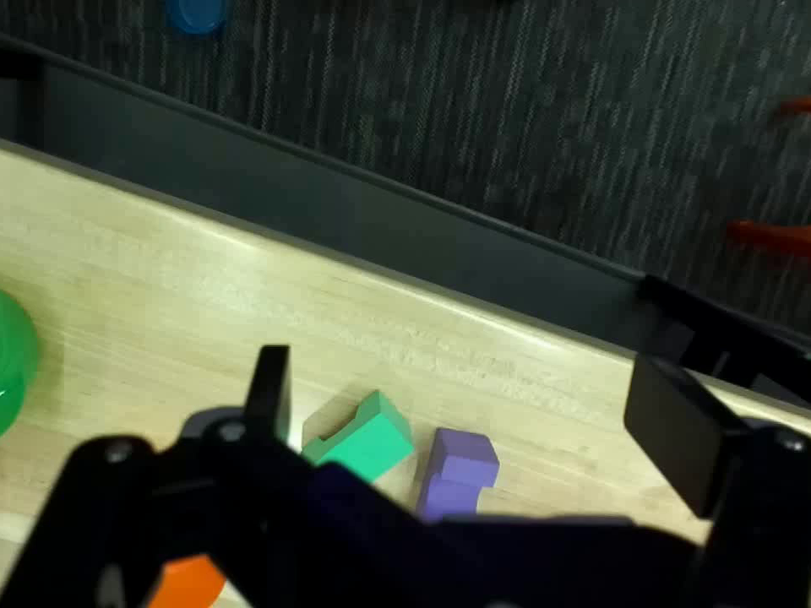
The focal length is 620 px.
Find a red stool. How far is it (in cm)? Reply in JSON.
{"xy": [804, 241], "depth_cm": 121.2}
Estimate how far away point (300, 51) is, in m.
1.311
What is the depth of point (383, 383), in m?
0.440
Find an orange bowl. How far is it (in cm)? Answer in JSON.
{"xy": [190, 579], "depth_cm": 47.7}
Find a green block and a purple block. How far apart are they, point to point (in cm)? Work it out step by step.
Green block: at (365, 443), depth ≈ 41.2 cm
Purple block: at (459, 467), depth ≈ 41.4 cm
Difference across the image ≈ 6.5 cm
Depth difference = 41.4 - 41.2 = 0.2 cm
Distance = √(difference across the image² + depth difference²) = √(6.5² + 0.2²) = 6.5 cm
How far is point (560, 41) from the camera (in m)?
1.318
